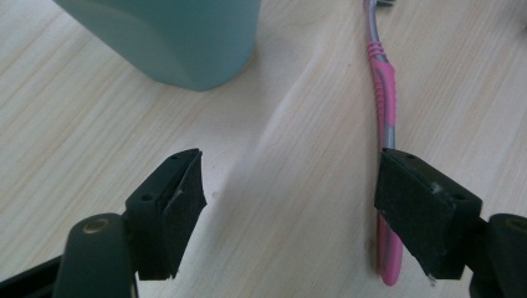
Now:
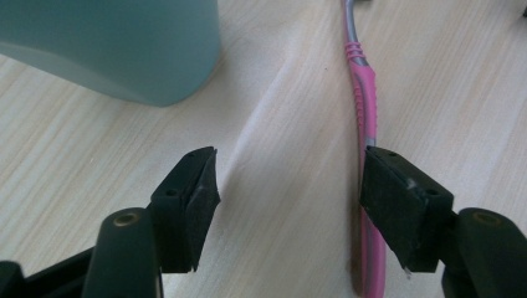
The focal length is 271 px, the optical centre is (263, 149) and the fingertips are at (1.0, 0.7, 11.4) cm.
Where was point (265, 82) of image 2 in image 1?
[294, 74]
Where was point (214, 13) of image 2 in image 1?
[256, 3]
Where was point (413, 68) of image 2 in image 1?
[428, 68]
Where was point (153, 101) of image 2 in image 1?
[195, 83]
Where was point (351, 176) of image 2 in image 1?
[370, 162]
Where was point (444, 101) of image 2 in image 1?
[456, 98]
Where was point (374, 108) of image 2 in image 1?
[394, 100]
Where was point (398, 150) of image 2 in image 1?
[414, 143]
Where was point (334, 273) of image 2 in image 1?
[354, 251]
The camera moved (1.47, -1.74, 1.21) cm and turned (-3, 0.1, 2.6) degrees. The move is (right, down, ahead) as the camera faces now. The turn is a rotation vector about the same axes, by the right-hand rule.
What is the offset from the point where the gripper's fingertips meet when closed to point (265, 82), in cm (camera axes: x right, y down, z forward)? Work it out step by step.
Same point in image 1: (294, 74)
Lens distortion: small
Without the rotation = (294, 74) rotated by (3, -0.1, -2.6) degrees = (290, 57)
Parallax in x = 290 - 265 = 25 px
Pixels from centre = 290 - 263 = 27 px
Depth = (focal length · move right - pixels from centre · move ahead) / parallax = (271 · 1.47 - 27 · 1.21) / 25 = (398.37 - 32.67) / 25 = 365.7 / 25 = 14.6 cm
Right of the camera = (x - centre x) · depth / focal length = (265 - 263) · 14.6 / 271 = 0.1 cm
Down from the camera = (y - centre y) · depth / focal length = (82 - 149) · 14.6 / 271 = -3.6 cm
From the fingertips = (right, down, depth) - fingertips = (0.1, -3.6, 14.6) - (1.0, 0.7, 11.4) = (-0.9, -4.3, 3.2) cm
Between the fingers? no
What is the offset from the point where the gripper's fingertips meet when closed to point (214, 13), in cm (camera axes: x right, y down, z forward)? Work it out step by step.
Same point in image 1: (256, 3)
Lens distortion: small
Without the rotation = (256, 3) rotated by (3, -0.1, -2.6) degrees = (248, -15)
Parallax in x = 248 - 214 = 34 px
Pixels from centre = 248 - 263 = -15 px
Depth = (focal length · move right - pixels from centre · move ahead) / parallax = (271 · 1.47 - (-15) · 1.21) / 34 = (398.37 - (-18.15)) / 34 = 416.52 / 34 = 12.3 cm
Right of the camera = (x - centre x) · depth / focal length = (214 - 263) · 12.3 / 271 = -2.2 cm
Down from the camera = (y - centre y) · depth / focal length = (13 - 149) · 12.3 / 271 = -6.2 cm
From the fingertips = (right, down, depth) - fingertips = (-2.2, -6.2, 12.3) - (1.0, 0.7, 11.4) = (-3.2, -6.9, 0.9) cm
Between the fingers? no
